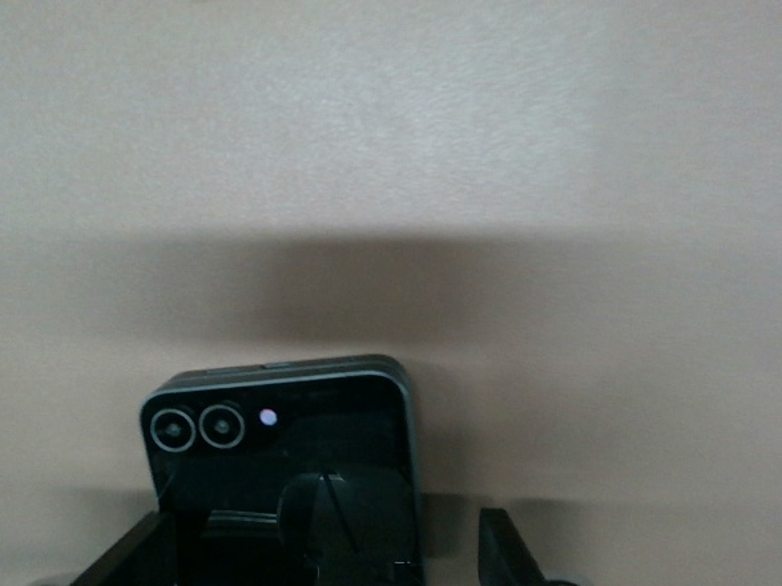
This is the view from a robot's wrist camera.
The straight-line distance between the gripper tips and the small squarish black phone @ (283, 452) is 4 cm.
